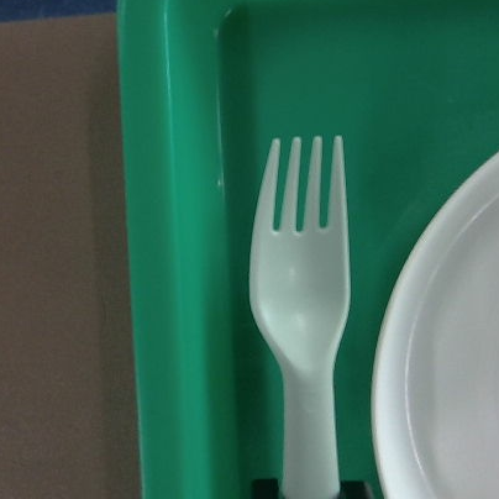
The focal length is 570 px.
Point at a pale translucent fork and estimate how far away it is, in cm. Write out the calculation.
Location: (298, 264)
Opposite edges: (255, 318), (346, 318)
Size in the image = 346 - 255 = 91 px
Actual size ≈ 2.6 cm
Depth = focal length × actual size / size in the image = 570 × 2.6 / 91 = 16.3 cm
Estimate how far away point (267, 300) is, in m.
0.166
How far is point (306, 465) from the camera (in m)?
0.153
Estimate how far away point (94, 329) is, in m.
0.199
